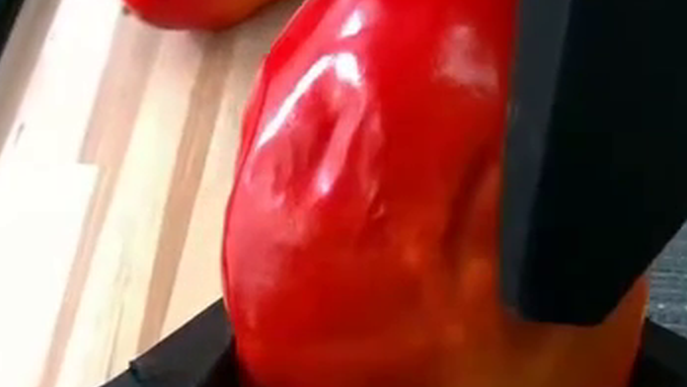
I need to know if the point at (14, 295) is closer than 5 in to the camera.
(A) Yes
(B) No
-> (B)
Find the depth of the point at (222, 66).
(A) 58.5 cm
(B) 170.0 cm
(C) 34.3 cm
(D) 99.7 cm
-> (C)
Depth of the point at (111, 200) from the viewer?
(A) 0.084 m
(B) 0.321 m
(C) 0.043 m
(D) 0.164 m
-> (B)
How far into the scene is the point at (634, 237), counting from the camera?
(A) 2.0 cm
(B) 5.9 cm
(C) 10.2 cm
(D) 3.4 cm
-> (B)
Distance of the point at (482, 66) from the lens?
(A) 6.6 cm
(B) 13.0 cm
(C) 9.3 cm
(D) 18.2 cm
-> (A)
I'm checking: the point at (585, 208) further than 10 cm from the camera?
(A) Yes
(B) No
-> (B)
